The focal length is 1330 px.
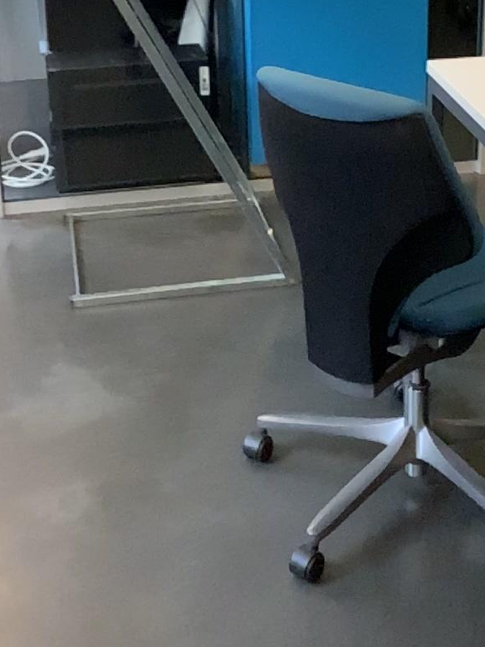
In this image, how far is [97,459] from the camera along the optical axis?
2838 millimetres

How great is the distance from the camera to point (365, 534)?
8.37 ft

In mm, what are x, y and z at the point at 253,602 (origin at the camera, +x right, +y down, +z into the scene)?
(22, 483, 2418)

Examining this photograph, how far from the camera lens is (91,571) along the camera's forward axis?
252 cm

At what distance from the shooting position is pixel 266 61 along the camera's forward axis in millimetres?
3986

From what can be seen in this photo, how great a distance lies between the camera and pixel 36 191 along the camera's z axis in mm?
4117

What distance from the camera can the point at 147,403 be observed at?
3.04m

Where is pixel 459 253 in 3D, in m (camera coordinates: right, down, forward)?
(0.37, -0.12, 2.26)

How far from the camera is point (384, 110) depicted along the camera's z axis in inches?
81.2

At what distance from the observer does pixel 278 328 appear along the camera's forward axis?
3.32 metres

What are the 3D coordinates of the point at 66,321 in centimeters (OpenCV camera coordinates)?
(-44, -1, 341)

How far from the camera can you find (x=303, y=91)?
6.78 feet
